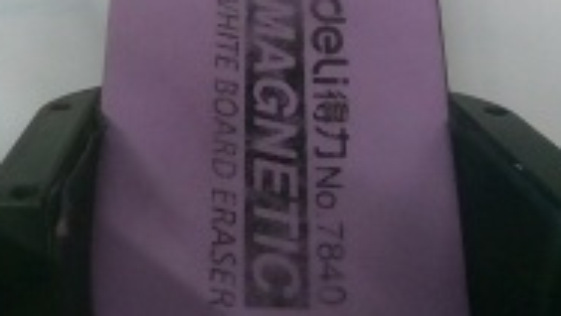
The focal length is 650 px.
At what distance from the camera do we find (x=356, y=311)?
7.7 centimetres

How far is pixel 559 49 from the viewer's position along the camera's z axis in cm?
13.2

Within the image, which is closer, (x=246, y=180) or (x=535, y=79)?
(x=246, y=180)

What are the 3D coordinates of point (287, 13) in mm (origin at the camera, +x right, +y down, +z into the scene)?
(1, -19, 84)

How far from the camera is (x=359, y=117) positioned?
0.270 feet

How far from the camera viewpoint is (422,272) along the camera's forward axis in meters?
0.079

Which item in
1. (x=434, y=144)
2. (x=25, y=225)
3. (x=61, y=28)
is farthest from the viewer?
(x=61, y=28)

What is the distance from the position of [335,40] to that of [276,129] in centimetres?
1.4

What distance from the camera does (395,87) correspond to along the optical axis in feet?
0.275

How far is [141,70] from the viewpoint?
0.081m

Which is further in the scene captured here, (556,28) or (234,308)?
(556,28)

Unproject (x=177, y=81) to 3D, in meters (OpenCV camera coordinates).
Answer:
(-0.013, -0.010, 0.081)

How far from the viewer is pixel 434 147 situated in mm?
83

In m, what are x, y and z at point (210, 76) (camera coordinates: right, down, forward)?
(-0.009, -0.010, 0.081)

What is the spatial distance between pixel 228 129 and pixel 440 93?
0.027 meters

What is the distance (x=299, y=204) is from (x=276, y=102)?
0.013 m

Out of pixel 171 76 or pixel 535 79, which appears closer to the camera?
pixel 171 76

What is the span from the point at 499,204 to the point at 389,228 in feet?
0.041

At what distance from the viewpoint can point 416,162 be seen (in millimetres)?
82

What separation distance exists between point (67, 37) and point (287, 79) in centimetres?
5.7

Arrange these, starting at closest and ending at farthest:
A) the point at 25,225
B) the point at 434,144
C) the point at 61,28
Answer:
the point at 25,225, the point at 434,144, the point at 61,28

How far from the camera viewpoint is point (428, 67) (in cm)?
8.5
